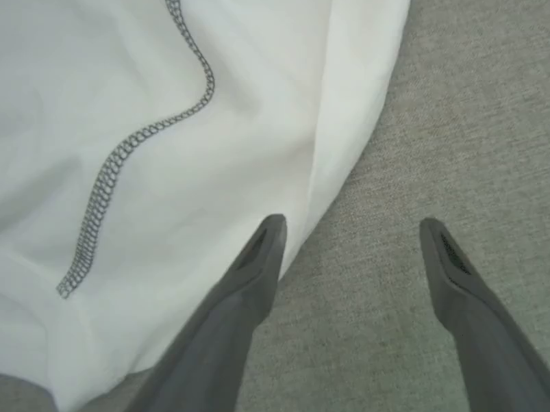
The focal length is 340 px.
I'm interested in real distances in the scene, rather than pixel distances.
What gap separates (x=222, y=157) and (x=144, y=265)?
57 mm

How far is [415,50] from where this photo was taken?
0.431 feet

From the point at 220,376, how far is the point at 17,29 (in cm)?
19.9

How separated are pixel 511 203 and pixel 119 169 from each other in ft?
0.50

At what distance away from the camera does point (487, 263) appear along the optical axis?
0.11m

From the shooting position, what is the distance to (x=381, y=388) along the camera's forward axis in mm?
120

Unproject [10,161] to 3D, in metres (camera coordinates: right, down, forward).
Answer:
(-0.117, -0.020, 0.169)

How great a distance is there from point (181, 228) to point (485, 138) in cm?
12.7

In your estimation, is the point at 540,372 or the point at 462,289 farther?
the point at 462,289

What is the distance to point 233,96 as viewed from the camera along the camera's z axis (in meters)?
0.14

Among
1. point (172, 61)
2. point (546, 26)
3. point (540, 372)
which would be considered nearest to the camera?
point (540, 372)

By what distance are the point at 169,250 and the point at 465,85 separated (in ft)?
0.46

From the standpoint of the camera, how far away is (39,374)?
162 millimetres

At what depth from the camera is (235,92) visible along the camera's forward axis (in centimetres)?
14.2

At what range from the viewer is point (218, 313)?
7.7 centimetres

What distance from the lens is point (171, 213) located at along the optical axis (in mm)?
148

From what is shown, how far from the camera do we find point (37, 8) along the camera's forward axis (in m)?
0.18

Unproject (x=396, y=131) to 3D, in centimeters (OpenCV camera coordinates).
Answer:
(4.8, -3.0, 12.9)

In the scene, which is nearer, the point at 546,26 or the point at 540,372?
the point at 540,372

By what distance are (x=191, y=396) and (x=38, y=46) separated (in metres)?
0.19

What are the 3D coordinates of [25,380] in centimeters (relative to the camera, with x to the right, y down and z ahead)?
(-10.7, 7.6, 16.5)

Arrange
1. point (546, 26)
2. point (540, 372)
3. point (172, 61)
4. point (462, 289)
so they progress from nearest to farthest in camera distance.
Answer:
point (540, 372) → point (462, 289) → point (546, 26) → point (172, 61)
